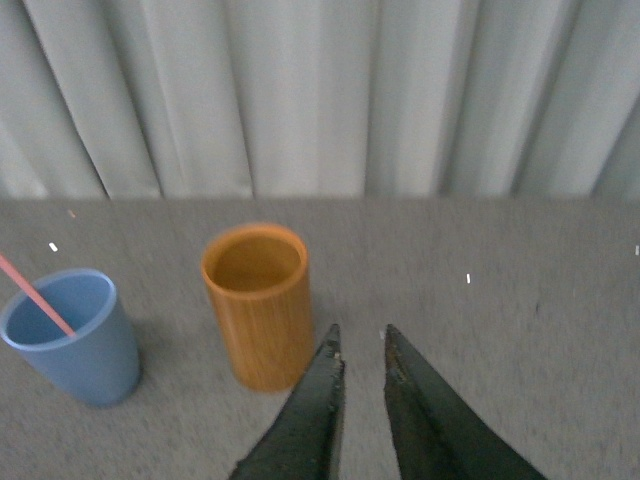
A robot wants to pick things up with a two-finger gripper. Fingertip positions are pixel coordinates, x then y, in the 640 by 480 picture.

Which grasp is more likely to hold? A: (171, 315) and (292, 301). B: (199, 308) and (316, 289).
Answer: B

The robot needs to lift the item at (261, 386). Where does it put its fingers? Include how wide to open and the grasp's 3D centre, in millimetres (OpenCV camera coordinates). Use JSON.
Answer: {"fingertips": [[201, 293], [314, 275]], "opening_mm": 90, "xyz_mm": [-49, 32, 318]}

